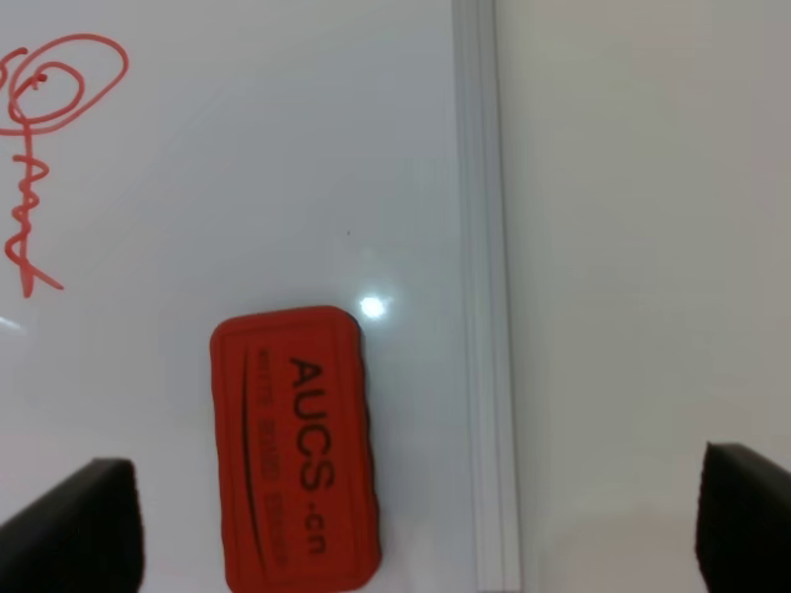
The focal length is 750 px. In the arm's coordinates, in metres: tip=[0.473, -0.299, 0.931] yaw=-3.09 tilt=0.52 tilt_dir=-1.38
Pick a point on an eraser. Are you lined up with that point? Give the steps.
Eraser: pixel (294, 451)
Spot straight below the gripper: (423, 426)
Gap right in the picture ≈ -0.048 m
Gap up in the picture ≈ -0.009 m
Picture right, in the arm's axes = (cos(yaw), sin(yaw)) = (cos(-3.09), sin(-3.09)) = (-0.999, -0.052)
Picture up, in the arm's axes = (-sin(yaw), cos(yaw)) = (0.052, -0.999)
Move = gap right × picture right + gap up × picture up = -0.048 × (-0.999, -0.052) + (-0.009) × (0.052, -0.999) = (0.047, 0.011) m
Goal = tip + move = (0.473, -0.299) + (0.047, 0.011) = (0.520, -0.288) m
Length of the move = √(0.047² + 0.011²) = 0.048 m
Lined up (within 0.02 m)? 0.048 ≥ 0.02, so no
